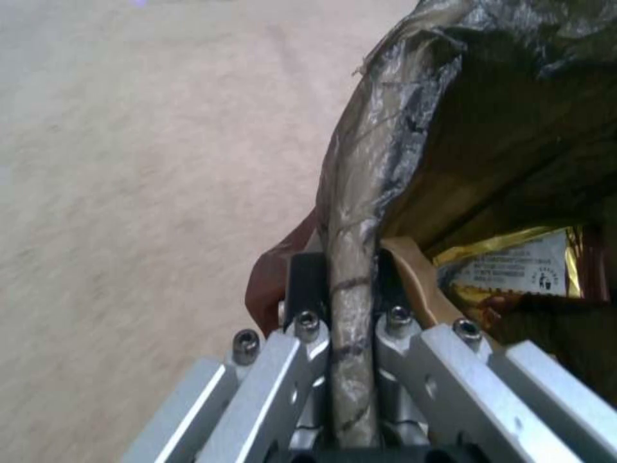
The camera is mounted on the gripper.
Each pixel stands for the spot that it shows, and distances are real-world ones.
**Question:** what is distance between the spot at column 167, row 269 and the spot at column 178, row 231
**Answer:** about 5.6 centimeters

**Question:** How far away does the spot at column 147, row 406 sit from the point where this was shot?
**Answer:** about 35.3 centimeters

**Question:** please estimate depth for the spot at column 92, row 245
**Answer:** about 45.9 centimeters

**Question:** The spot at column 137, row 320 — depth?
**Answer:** about 40.5 centimeters

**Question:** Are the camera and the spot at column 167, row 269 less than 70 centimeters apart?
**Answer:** yes

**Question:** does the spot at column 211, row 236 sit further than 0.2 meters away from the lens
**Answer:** yes

